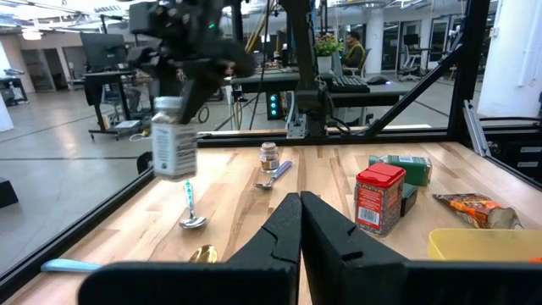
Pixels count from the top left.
Prompt: Is the metal spoon at pixel [262, 185] at a distance of less than 0.5 meters from the tips of the gripper fingers? Answer yes or no.
Response: yes

Prompt: Determine the lateral and vertical displacement of the end effector required to align it with the light-blue handle at pixel [61, 265] in the gripper frame.
Response: left: 0.280 meters, then down: 0.193 meters

Prompt: Compute the distance between the fingertips and the red-lidded spice tin at pixel [378, 185].
Response: around 0.269 meters

Prompt: how far ahead along the gripper direction is the light-blue handle at pixel [61, 265]
Response: around 0.178 meters

